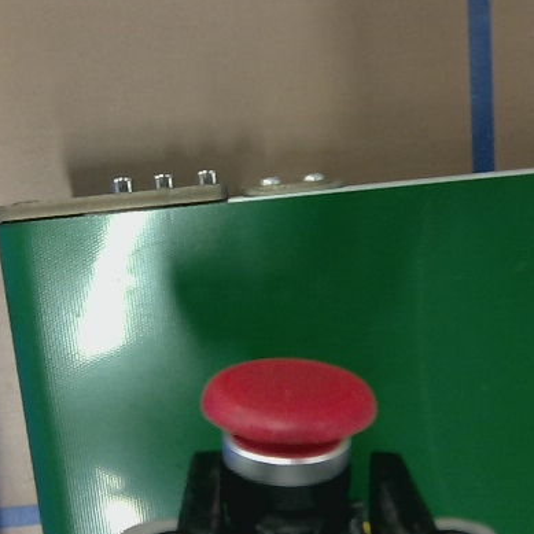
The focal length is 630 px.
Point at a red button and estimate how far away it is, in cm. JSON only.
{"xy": [284, 408], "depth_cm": 14.5}
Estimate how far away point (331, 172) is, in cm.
27.0
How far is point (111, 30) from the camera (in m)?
0.26
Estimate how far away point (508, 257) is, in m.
0.21
